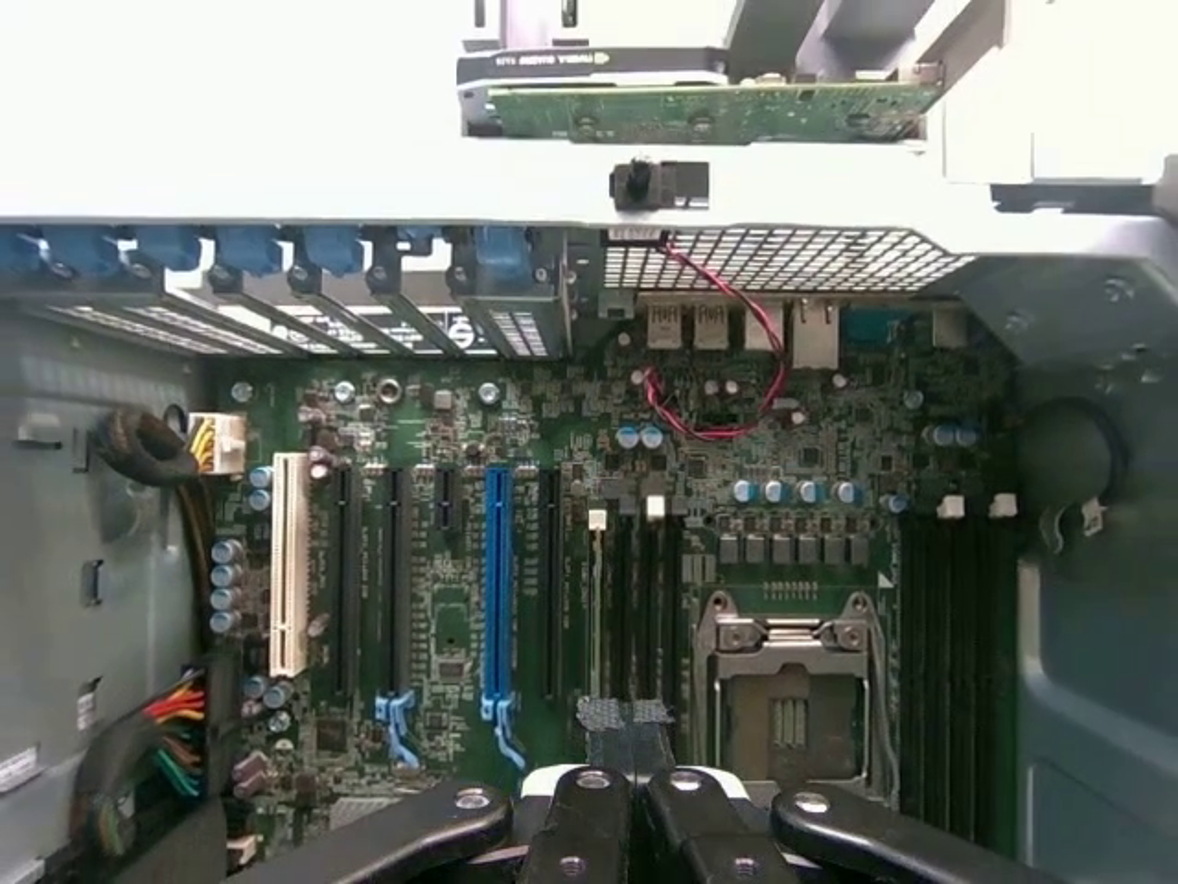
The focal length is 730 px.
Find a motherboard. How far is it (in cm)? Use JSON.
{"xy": [468, 547], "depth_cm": 29.2}
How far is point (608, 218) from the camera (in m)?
0.144
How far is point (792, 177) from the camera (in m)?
0.143
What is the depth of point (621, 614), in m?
0.289
